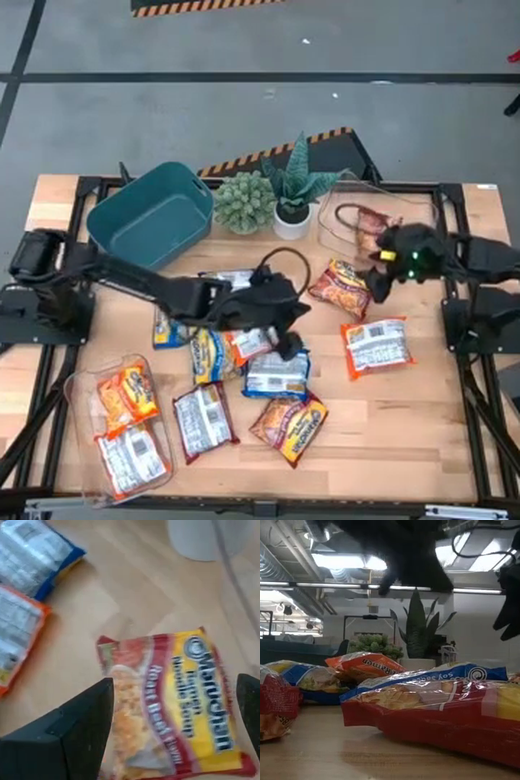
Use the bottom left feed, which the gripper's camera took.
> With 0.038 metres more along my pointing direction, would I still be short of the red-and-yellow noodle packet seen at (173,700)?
yes
